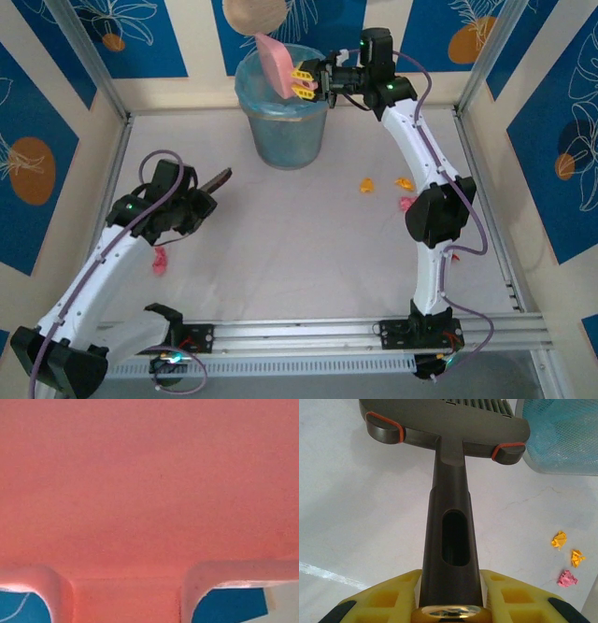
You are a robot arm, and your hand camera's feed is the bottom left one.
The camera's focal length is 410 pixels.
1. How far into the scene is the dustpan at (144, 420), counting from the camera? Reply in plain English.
Measured from the camera, the dustpan at (144, 420) is 12.1 cm away.
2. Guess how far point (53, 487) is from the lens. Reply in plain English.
Along the camera's viewing axis, point (53, 487) is 11.6 cm out.
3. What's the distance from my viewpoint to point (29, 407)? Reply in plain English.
Point (29, 407) sits 12.2 cm from the camera.
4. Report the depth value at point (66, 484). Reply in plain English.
By my estimate, point (66, 484) is 11.7 cm from the camera.
